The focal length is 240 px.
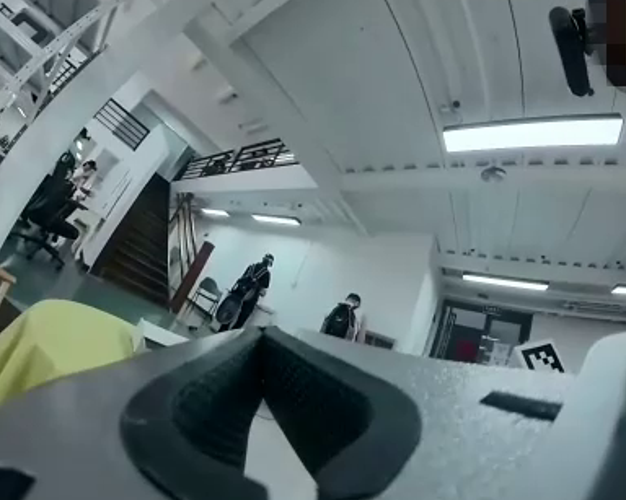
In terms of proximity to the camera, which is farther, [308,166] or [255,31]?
[308,166]

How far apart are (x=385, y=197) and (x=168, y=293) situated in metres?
3.559

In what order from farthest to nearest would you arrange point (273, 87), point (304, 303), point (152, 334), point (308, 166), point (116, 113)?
point (116, 113) > point (304, 303) > point (308, 166) > point (273, 87) > point (152, 334)

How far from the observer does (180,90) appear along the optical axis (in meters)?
5.750

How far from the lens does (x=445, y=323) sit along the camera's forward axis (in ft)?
17.440

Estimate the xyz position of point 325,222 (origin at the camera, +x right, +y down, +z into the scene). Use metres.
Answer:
(0.227, -0.491, 4.440)

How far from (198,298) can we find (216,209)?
82.70 inches

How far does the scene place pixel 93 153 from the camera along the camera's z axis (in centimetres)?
428.9

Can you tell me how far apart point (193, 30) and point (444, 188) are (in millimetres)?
2692

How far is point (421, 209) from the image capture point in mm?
3075

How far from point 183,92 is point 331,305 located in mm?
7369

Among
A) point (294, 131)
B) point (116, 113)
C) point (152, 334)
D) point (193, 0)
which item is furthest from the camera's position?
point (116, 113)

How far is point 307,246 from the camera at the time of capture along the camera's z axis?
437.6 cm

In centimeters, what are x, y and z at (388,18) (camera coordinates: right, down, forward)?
(57.9, -143.4, 117.0)

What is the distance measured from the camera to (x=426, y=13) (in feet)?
3.514

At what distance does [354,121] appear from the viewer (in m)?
2.140

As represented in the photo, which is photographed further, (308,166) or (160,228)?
(160,228)

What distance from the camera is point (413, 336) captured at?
3336mm

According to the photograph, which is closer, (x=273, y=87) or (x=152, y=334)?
(x=152, y=334)

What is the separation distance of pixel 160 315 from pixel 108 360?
9.477 ft

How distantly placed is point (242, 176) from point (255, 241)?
143.8cm

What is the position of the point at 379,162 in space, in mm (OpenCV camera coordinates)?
(736, -921, 2556)

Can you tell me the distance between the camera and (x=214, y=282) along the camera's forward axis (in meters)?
4.613
